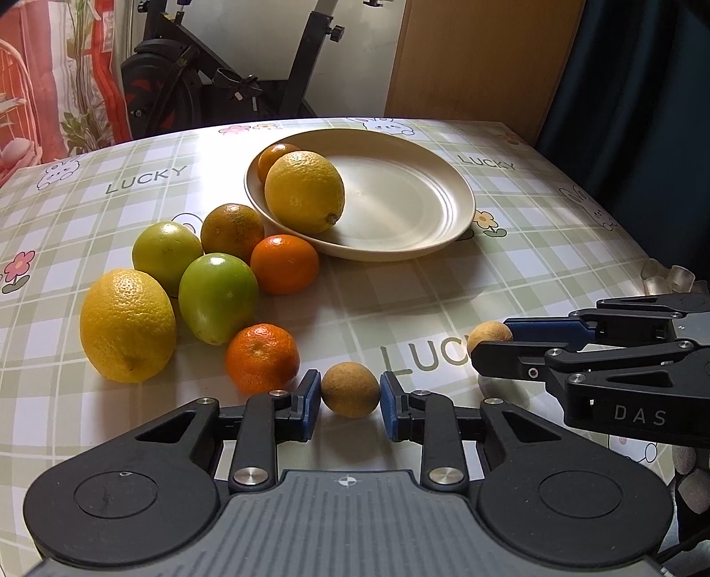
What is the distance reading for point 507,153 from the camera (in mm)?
407

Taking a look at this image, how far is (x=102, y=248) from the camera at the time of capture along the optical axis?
0.21m

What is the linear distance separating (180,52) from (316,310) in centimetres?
105.2

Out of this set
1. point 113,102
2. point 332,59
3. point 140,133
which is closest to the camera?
point 113,102

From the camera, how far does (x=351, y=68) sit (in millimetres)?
1028

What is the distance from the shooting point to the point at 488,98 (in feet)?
1.61

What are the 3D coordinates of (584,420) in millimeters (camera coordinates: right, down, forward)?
(87, 44, 94)

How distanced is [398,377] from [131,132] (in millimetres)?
1203

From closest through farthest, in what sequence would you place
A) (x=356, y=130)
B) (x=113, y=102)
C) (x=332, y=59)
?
1. (x=356, y=130)
2. (x=113, y=102)
3. (x=332, y=59)

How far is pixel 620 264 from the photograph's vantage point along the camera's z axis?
0.28 metres

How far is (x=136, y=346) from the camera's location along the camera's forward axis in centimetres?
12.8

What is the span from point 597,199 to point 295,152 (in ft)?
1.74

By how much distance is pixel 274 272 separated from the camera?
181mm

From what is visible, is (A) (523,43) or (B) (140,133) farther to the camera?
(B) (140,133)

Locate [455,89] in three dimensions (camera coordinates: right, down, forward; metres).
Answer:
(0.196, -0.383, 0.496)

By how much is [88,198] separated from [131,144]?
12.6cm

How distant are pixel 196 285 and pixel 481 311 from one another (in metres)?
0.18

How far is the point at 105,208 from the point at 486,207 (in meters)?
0.37

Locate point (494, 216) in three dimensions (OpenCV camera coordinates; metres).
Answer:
(0.140, -0.080, 0.290)

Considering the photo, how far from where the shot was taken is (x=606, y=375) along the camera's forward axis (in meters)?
0.09

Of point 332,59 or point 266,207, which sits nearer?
point 266,207

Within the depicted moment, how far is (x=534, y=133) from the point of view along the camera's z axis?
0.52 m

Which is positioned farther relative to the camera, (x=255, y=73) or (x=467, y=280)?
(x=255, y=73)
